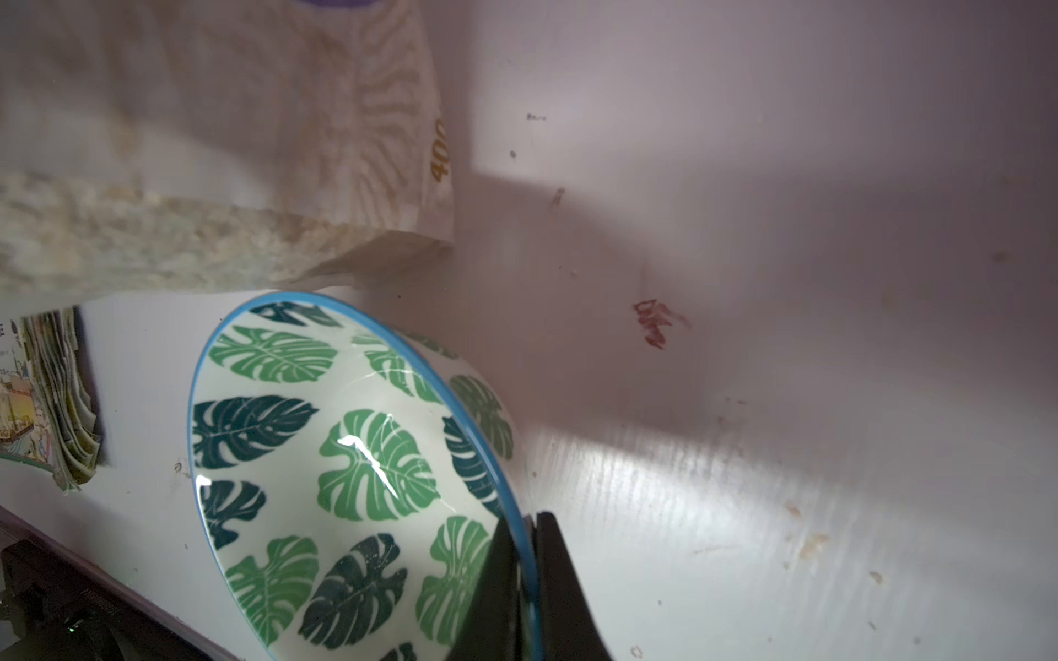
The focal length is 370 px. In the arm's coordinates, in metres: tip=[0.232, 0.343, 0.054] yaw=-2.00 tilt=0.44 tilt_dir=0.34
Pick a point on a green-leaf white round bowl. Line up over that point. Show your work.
Green-leaf white round bowl: at (354, 459)
Where the gripper would land: (560, 457)
Error right in the picture: about -0.078 m
Error up in the picture: about -0.006 m
Picture right, in the arm's axes = (cos(yaw), sin(yaw)) = (cos(-2.00), sin(-2.00)) = (-0.416, -0.909)
Picture up, in the arm's axes = (-sin(yaw), cos(yaw)) = (0.909, -0.416)
Move = error right * picture right + error up * picture up = -0.078 * (-0.416, -0.909) + (-0.006) * (0.909, -0.416) = (0.027, 0.073) m
Goal = tip + move = (0.232, 0.343) + (0.027, 0.073) = (0.259, 0.416) m
Distance to move = sqrt(0.027^2 + 0.073^2) = 0.078 m
Lined up already (within 0.02 m)? 0.078 >= 0.02, so no
